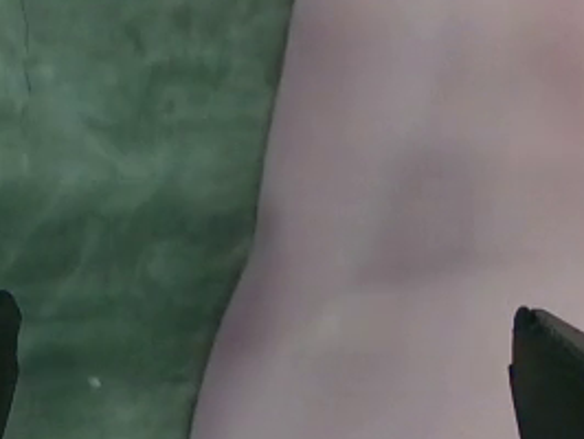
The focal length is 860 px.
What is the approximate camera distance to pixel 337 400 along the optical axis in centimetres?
21.7

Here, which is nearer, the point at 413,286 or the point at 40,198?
the point at 40,198

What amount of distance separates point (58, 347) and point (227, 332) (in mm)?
38

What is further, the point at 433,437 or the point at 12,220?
the point at 433,437

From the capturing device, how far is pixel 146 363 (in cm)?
19.6

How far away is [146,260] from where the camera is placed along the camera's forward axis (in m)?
0.187

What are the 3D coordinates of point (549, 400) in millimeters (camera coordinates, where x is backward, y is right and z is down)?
(-126, 38, 27)

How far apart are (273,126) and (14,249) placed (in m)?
0.060

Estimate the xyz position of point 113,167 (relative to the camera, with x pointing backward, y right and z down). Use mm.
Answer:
(-177, -37, -11)

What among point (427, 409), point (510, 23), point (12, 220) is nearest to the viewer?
point (12, 220)

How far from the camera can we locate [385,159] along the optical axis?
0.644 feet

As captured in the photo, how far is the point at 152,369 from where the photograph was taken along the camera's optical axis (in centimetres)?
19.7

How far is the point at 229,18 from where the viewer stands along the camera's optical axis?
17.4 centimetres

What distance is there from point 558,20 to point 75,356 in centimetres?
13.3

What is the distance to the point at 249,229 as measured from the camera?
0.630 ft

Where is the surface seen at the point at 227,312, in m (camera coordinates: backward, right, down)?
(-0.198, -0.015, 0.021)

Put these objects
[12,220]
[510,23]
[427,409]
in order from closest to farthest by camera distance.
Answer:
[12,220] → [510,23] → [427,409]

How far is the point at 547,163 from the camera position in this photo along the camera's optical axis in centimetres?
21.2

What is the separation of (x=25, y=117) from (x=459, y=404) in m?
0.135

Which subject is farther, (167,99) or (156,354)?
(156,354)

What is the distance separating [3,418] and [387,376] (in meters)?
0.106

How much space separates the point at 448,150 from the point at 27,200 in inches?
3.74

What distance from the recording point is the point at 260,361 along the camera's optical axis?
205 millimetres
